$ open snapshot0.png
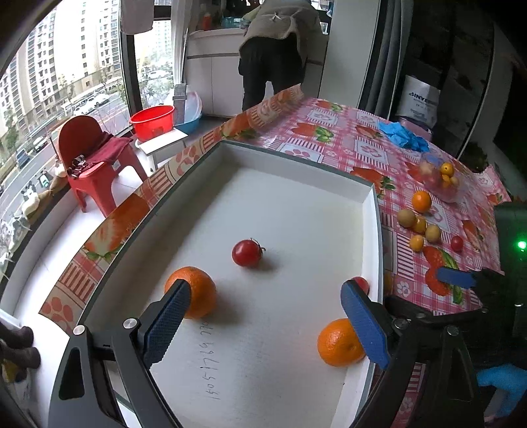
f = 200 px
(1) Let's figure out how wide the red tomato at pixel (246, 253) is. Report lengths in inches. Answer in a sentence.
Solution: The real width of the red tomato at pixel (246, 253) is roughly 1.0 inches.
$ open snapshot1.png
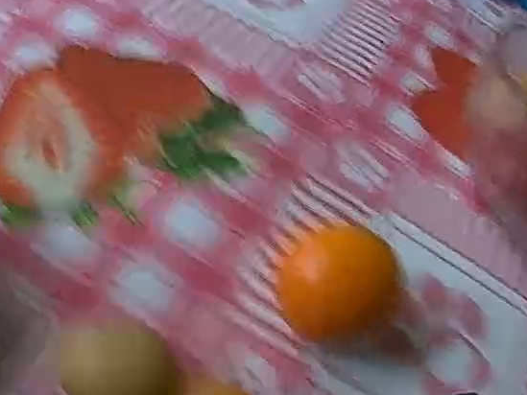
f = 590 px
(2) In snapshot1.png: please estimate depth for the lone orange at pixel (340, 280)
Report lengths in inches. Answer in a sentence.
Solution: The distance between the lens and the lone orange at pixel (340, 280) is 5.7 inches.
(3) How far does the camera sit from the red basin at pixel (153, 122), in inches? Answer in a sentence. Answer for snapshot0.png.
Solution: The z-distance from the camera to the red basin at pixel (153, 122) is 41.0 inches.
